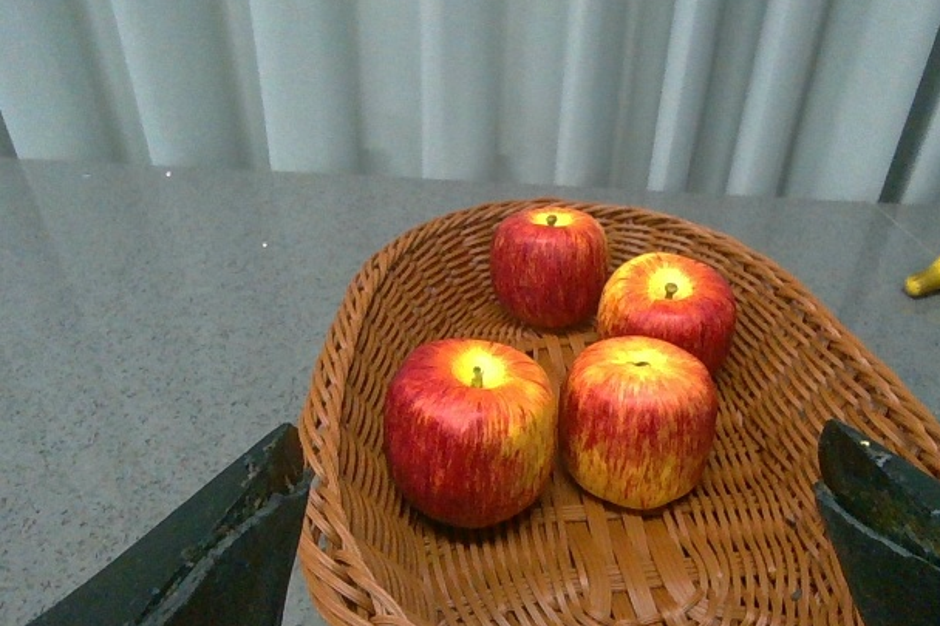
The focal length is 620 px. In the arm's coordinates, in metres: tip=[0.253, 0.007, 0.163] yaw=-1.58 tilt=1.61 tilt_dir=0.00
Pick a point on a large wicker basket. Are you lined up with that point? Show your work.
Large wicker basket: at (742, 602)
Where the gripper would land if lowered vertically: below the image
Gap right in the image ≈ 0.087 m
Gap up in the image ≈ 0.069 m
Image right, in the arm's axes = (cos(yaw), sin(yaw)) = (cos(-1.58), sin(-1.58)) = (-0.009, -1.000)
Image up, in the arm's axes = (-sin(yaw), cos(yaw)) = (1.000, -0.009)
Move = gap right × image right + gap up × image up = 0.087 × (-0.009, -1.000) + 0.069 × (1.000, -0.009) = (0.068, -0.088) m
Target = tip + move = (0.253, 0.007) + (0.068, -0.088) = (0.321, -0.081) m
Length of the move = √(0.068² + (-0.088)²) = 0.111 m
Lined up (within 0.02 m)? 0.111 ≥ 0.02, so no
